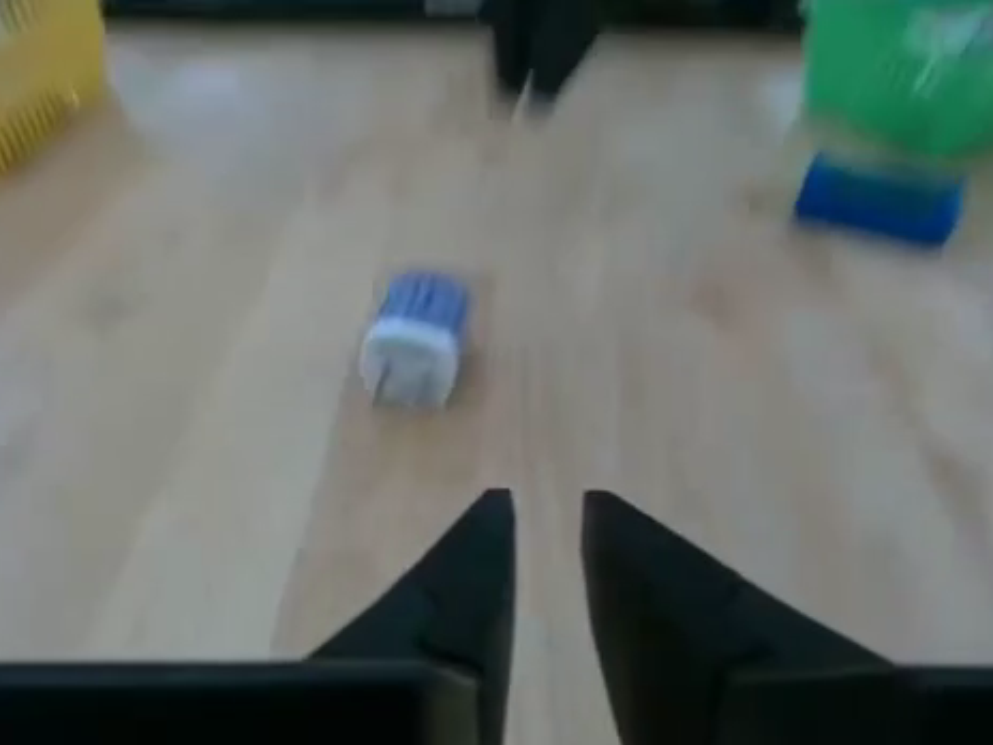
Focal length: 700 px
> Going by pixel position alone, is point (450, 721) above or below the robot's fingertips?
Point (450, 721) appears below the robot's fingertips in the image.
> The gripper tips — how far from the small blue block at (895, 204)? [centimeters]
I'd put it at 26.3 cm.
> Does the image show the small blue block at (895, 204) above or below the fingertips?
The small blue block at (895, 204) appears above the fingertips in the image.
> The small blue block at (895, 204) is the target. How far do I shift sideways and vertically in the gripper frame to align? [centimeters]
Move the gripper 16.4 cm right and 3.2 cm up.
